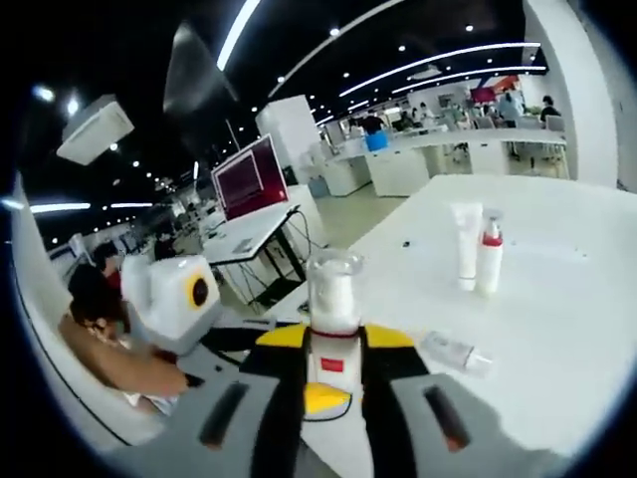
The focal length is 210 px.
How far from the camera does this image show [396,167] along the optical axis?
9.269 ft

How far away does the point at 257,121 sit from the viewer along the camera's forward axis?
4.498 m

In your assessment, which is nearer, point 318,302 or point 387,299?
point 318,302

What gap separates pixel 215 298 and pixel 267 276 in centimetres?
189.5

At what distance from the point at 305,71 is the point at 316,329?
4.737 metres

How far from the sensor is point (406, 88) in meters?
4.614

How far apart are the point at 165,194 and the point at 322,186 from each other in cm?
402.3

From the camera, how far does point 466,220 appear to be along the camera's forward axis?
0.295 meters

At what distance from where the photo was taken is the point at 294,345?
0.084m

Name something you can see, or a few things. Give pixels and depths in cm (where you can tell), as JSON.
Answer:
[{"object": "pump bottle", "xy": [333, 293], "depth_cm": 9.8}, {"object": "monitor", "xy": [249, 179], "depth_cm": 66.5}, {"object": "small clear bottle", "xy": [453, 351]}]

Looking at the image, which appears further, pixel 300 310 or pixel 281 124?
pixel 281 124

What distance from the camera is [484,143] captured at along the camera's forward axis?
163.4cm

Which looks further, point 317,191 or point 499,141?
point 317,191

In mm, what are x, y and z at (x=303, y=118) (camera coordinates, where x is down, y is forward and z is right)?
(-2721, 4339, -693)

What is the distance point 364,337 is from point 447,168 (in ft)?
12.998

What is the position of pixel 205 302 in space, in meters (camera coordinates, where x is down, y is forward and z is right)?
(0.056, 0.142, -0.104)

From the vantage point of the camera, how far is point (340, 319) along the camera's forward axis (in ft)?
0.328

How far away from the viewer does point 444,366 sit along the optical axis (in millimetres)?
238
